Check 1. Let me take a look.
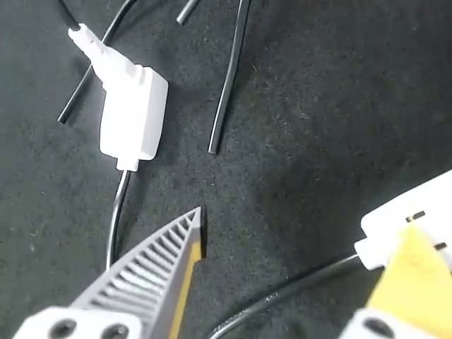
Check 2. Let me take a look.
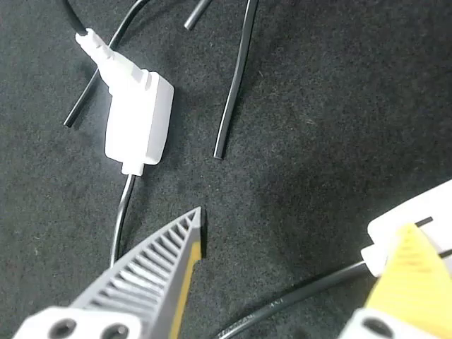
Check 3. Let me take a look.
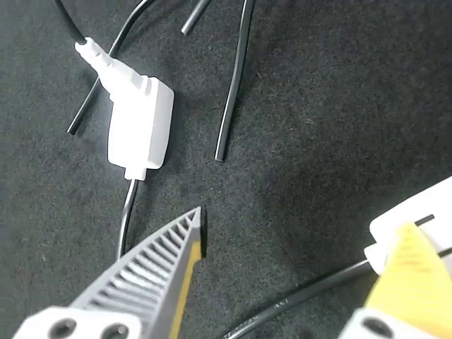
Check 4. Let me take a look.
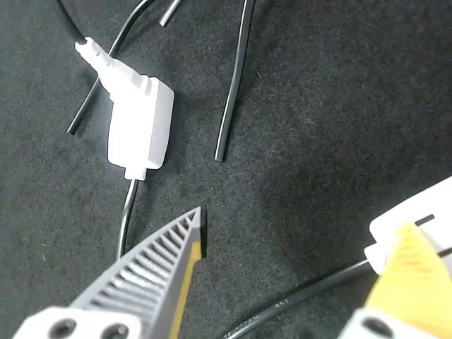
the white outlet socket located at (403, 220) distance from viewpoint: 13 centimetres
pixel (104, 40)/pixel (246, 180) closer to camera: Pixel (246, 180)
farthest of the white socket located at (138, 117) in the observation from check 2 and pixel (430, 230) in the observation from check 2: The white socket located at (138, 117) in the observation from check 2
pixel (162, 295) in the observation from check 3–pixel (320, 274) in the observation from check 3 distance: 9 centimetres
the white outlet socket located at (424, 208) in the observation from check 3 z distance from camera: 13 centimetres
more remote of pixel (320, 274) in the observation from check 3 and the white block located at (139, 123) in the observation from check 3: The white block located at (139, 123) in the observation from check 3
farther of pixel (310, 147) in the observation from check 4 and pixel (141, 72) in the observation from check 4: Pixel (141, 72) in the observation from check 4
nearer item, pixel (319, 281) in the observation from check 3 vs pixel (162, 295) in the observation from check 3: Pixel (162, 295) in the observation from check 3
